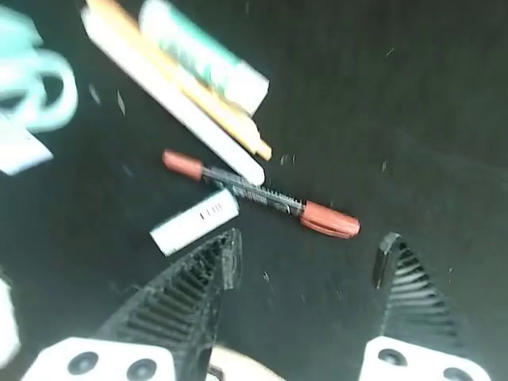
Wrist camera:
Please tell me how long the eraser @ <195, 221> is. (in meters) Roughly 0.063 meters at its longest.
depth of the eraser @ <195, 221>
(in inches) I'd say 9.8 inches.
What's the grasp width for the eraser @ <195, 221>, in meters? Around 0.021 meters across.
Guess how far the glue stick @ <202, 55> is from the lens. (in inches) 9.6 inches or so.
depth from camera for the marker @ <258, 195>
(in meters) About 0.261 meters.
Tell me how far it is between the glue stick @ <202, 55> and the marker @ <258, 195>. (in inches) Best guess: 4.1 inches.
